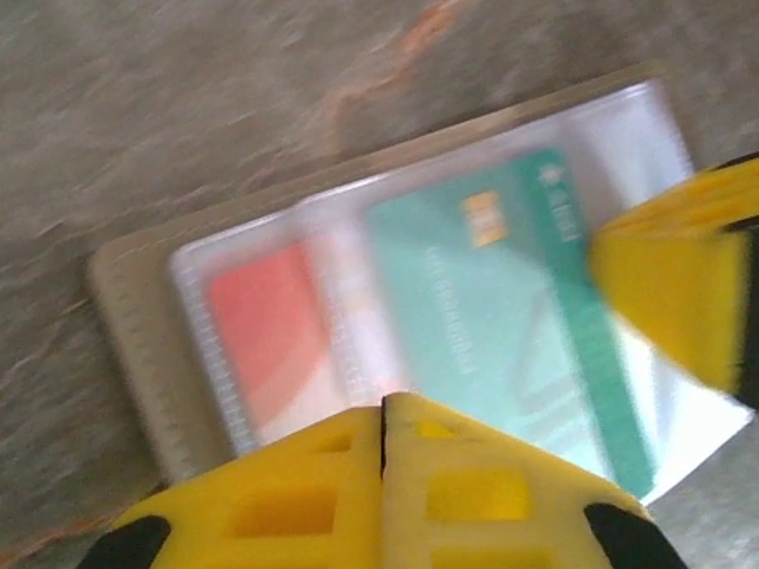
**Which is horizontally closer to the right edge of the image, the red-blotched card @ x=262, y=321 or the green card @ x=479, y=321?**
the green card

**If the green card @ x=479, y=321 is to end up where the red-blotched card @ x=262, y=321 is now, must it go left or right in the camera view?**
left

